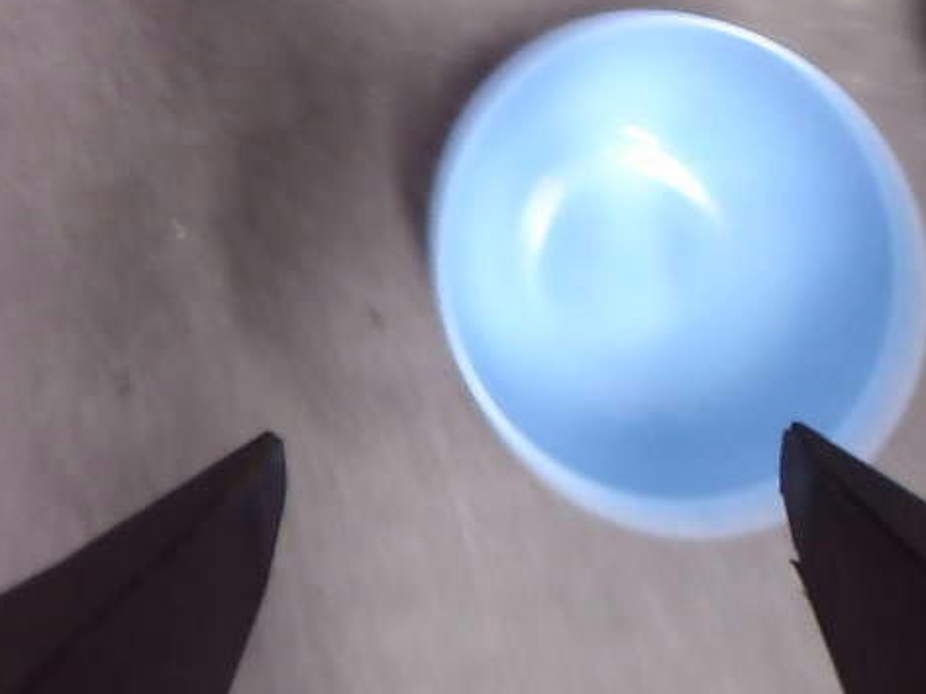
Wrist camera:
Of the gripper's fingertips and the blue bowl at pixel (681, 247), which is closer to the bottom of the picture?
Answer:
The gripper's fingertips are closer to the bottom edge than the blue bowl at pixel (681, 247).
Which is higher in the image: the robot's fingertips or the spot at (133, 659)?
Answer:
In the image, the robot's fingertips appear higher than the spot at (133, 659).
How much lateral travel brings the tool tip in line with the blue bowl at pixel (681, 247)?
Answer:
To line the gripper up with the blue bowl, it needs to move 4.6 centimetres to the right.
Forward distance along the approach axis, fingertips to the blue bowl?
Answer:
The along-axis distance from the fingertips to the blue bowl works out to 16.3 centimetres.
